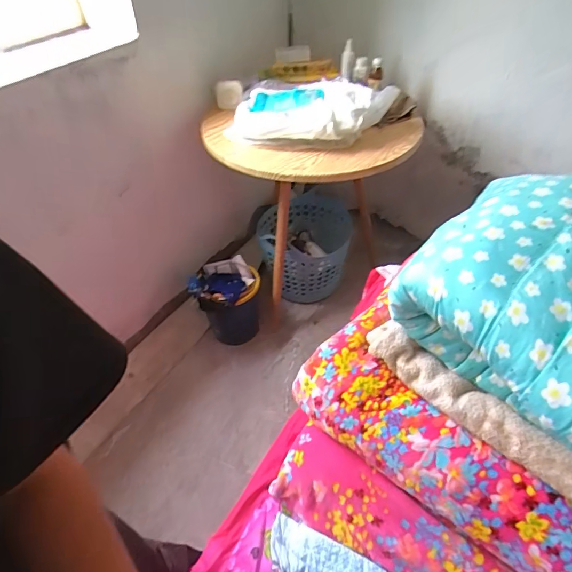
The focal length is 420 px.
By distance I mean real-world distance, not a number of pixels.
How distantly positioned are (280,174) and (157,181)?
44.9 cm

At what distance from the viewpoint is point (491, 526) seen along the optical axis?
0.60 m

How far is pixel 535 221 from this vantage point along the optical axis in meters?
0.60

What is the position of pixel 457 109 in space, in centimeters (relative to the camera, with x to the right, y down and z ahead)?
(59.1, -61.1, 144.8)

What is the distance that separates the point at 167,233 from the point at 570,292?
1.24m

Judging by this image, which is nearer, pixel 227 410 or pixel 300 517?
pixel 300 517

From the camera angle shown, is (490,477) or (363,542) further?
(363,542)

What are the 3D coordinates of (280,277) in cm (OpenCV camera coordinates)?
(-2.0, -3.2, 151.0)

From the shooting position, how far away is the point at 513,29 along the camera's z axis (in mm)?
1246

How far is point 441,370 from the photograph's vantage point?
2.223 feet

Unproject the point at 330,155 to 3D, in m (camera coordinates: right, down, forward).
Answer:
(0.117, -0.348, 1.113)

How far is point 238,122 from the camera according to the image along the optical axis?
1141 mm

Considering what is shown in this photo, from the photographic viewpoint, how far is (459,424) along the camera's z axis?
2.137 ft

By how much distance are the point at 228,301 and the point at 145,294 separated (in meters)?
0.37

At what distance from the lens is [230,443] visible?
131.3cm

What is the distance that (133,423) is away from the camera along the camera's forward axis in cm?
137.5

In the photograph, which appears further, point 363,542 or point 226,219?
point 226,219

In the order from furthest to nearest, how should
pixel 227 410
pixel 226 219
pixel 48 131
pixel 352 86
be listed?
pixel 226 219, pixel 227 410, pixel 352 86, pixel 48 131

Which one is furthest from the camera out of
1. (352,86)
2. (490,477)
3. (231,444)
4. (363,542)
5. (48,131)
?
(231,444)

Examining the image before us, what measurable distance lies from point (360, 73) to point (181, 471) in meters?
1.40

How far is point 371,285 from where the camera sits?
117.4cm

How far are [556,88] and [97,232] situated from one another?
1458 millimetres

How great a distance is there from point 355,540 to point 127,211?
3.526 feet
